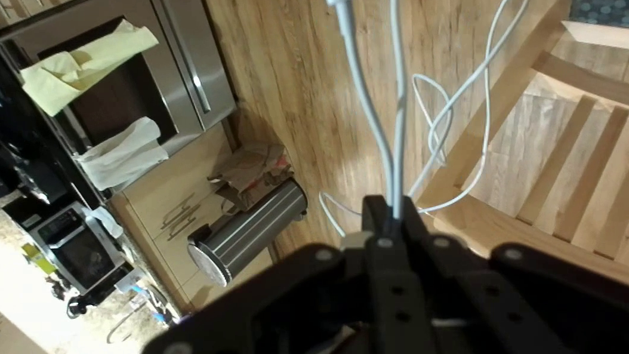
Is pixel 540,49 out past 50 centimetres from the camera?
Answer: Yes
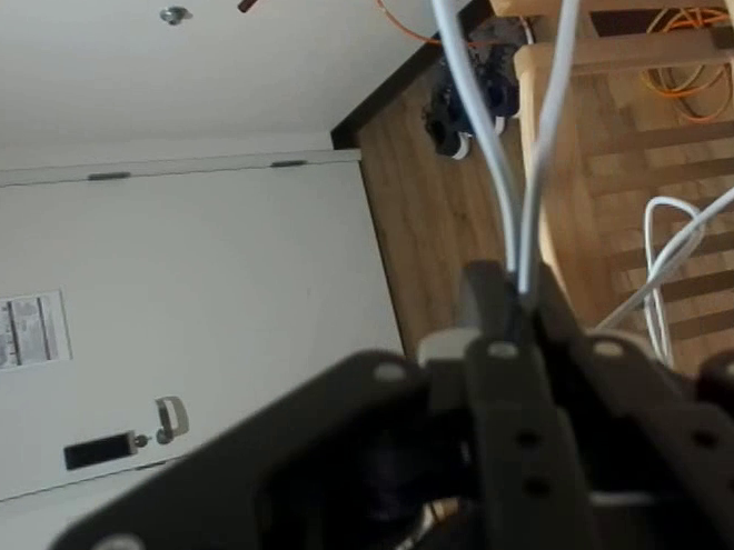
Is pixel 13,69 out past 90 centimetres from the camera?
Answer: Yes
